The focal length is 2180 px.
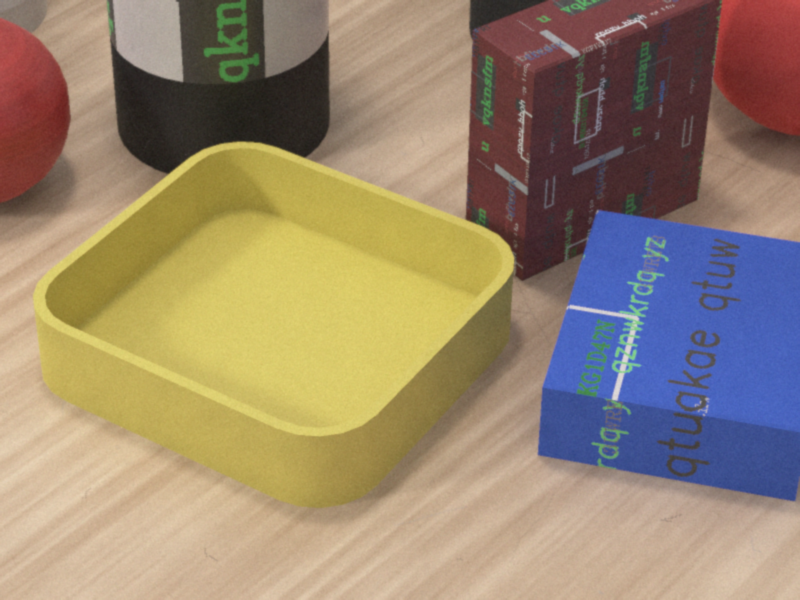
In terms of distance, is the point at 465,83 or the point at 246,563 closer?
the point at 246,563

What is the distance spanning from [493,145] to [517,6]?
0.11 meters

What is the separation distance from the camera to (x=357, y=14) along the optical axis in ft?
2.75

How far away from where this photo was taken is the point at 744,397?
0.62 m

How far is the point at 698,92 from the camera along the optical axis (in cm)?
71.3

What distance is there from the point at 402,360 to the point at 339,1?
0.22 meters

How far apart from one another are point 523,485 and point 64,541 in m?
0.13

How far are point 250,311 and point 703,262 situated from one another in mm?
143

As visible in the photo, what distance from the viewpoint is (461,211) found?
0.74m

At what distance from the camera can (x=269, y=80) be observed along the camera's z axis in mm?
731

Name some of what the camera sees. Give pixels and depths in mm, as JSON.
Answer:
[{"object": "box", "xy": [586, 119], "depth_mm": 685}]

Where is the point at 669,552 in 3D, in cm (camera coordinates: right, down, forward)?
(7.6, 7.1, 61.5)

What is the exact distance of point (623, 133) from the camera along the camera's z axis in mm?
701

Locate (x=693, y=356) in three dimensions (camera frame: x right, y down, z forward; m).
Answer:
(0.086, 0.017, 0.638)

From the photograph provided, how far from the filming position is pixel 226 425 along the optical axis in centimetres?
62.4

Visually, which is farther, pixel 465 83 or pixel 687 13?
pixel 465 83

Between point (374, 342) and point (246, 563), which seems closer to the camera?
point (246, 563)

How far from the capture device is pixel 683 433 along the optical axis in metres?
0.62
